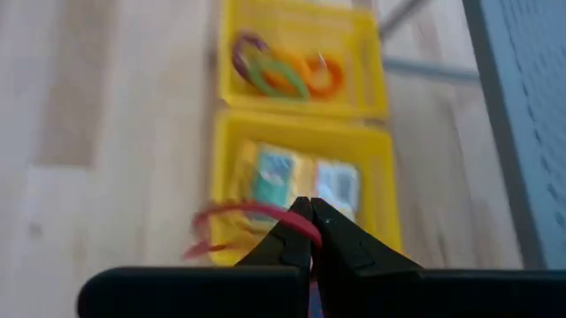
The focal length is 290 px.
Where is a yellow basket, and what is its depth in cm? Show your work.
Location: (311, 29)
Endpoints: (219, 50), (380, 64)
Size in pixels = √((380 - 219)² + (64 - 50)²) = 162 px
Actual size ≈ 15.3 cm
Distance = focal length × actual size / size in pixels = 290 × 15.3 / 162 = 27.4 cm
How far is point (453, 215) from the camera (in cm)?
32.5
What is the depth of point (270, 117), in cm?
23.1
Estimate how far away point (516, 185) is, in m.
0.16
